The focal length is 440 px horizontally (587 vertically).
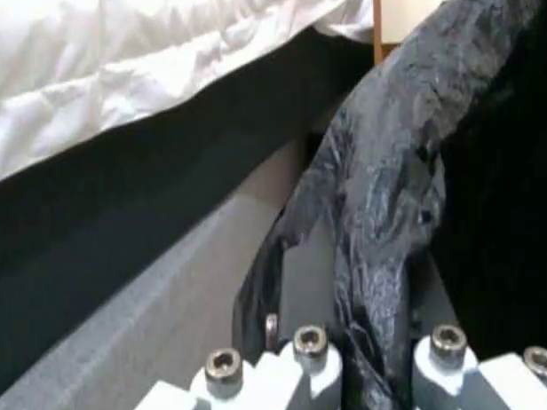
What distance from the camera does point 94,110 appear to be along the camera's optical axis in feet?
1.081

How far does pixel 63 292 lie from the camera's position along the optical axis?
0.352 m

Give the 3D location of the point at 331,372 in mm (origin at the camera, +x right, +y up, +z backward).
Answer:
(13, -28, -94)

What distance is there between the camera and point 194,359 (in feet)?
1.583

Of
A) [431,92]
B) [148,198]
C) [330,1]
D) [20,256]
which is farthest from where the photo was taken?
[330,1]

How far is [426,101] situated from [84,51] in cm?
25.9

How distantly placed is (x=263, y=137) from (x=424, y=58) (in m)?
0.482

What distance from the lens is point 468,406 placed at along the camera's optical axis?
0.268 ft

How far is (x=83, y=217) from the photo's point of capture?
0.360 meters

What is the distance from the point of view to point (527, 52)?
132 millimetres

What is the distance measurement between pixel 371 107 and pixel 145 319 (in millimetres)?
329

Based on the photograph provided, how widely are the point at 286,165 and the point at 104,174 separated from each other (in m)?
0.380

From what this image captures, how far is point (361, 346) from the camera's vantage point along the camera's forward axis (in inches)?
3.84

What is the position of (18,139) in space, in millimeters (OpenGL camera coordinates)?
(-155, 29, -281)

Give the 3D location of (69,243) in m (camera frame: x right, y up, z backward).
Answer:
(-0.158, -0.023, -0.351)

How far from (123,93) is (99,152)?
4.4cm

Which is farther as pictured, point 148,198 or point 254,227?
point 254,227

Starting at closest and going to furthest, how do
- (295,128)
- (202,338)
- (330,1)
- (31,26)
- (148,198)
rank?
1. (31,26)
2. (148,198)
3. (202,338)
4. (330,1)
5. (295,128)

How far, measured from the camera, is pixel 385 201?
107 millimetres

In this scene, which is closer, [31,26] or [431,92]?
[431,92]

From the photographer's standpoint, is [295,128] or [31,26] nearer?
[31,26]

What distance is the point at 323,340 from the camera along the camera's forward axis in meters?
0.096

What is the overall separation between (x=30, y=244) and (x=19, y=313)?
0.038 meters
